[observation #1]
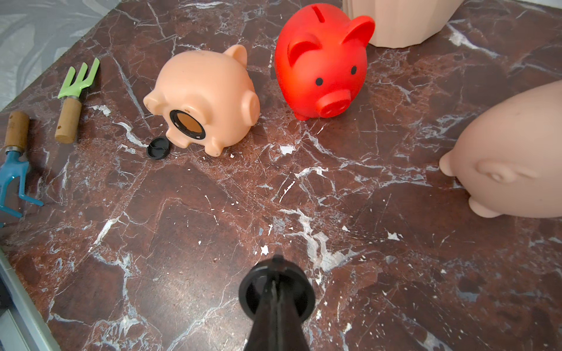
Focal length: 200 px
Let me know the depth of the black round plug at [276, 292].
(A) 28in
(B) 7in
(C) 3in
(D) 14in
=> C
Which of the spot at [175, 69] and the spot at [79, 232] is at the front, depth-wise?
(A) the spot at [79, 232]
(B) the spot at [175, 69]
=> B
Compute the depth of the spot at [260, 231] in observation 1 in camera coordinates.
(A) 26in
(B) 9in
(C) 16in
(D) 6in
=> B
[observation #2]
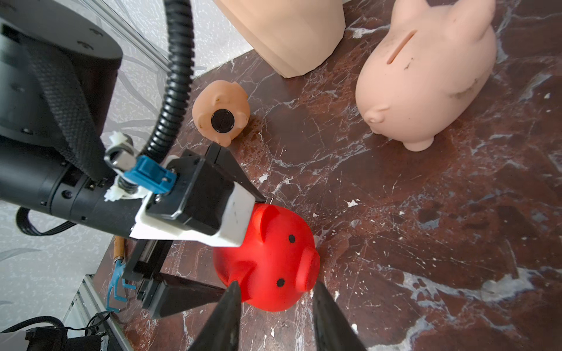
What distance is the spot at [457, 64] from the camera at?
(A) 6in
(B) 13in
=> A
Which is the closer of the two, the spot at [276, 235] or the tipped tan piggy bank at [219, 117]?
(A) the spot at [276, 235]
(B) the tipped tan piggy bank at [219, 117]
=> A
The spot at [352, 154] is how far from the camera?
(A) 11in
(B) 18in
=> A
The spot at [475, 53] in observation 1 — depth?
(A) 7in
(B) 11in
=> B
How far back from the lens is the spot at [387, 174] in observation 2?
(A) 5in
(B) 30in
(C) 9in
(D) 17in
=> C
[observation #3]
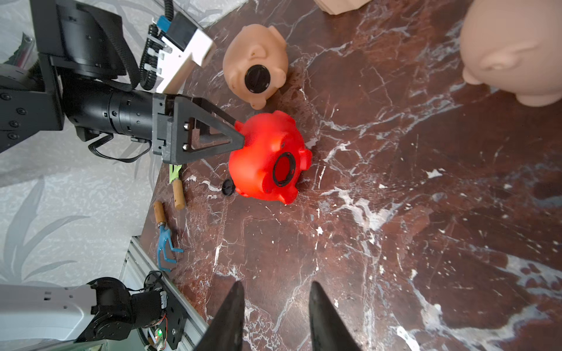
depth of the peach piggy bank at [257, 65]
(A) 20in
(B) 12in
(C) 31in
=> B
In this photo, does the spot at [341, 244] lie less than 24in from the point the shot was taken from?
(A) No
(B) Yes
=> B
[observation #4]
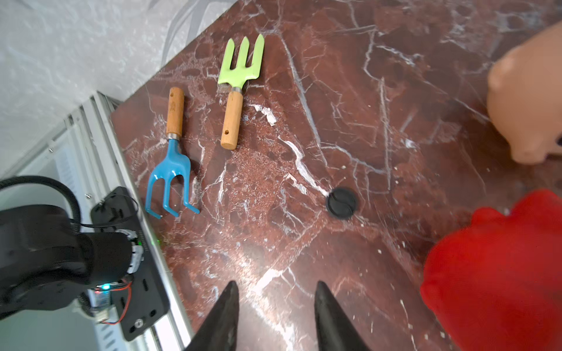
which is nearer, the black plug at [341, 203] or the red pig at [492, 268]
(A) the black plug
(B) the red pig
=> B
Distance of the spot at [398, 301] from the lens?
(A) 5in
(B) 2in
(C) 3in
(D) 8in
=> D
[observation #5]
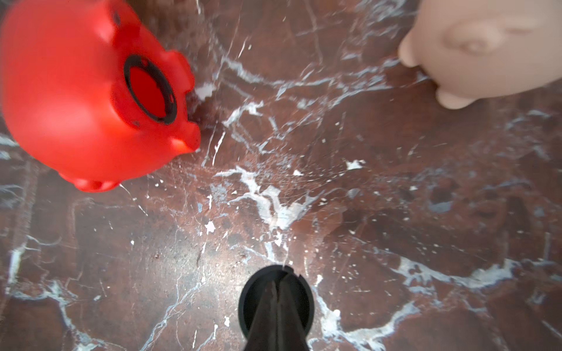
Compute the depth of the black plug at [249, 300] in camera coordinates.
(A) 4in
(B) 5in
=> A
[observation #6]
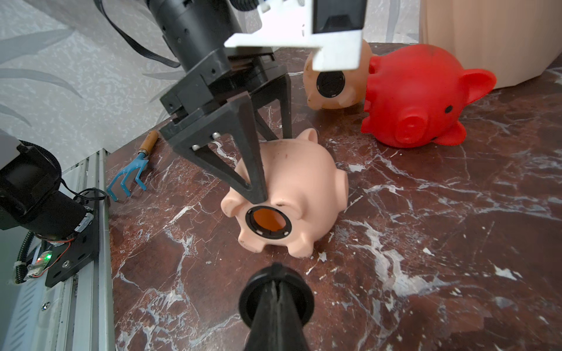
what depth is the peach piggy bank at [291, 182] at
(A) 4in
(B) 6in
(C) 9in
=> B
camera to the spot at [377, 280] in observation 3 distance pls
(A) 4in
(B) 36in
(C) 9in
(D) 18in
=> C
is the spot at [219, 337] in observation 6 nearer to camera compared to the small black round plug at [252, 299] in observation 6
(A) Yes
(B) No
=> B
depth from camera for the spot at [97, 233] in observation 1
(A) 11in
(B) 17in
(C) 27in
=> A
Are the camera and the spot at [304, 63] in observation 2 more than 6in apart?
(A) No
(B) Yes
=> B
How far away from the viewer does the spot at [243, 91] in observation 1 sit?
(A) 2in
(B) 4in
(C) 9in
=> C
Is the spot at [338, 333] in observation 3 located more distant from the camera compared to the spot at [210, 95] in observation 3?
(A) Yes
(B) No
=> B
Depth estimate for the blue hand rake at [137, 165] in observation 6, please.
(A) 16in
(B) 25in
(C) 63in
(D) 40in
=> A
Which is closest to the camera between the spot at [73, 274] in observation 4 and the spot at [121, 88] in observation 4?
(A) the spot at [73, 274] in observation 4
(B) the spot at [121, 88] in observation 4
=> A
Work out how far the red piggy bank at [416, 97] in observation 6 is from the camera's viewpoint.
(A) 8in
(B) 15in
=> A
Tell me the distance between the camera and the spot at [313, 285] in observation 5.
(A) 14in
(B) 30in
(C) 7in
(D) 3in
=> C
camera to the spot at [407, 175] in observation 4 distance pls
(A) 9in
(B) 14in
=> A
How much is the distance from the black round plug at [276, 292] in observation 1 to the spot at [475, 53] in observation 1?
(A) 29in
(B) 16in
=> B
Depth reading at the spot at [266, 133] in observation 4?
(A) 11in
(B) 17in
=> A
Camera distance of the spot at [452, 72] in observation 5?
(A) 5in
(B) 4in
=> A
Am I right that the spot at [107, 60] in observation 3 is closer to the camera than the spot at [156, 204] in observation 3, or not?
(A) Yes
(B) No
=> A
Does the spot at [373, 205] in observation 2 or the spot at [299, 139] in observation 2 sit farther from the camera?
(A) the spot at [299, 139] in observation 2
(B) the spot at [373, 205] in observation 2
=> A
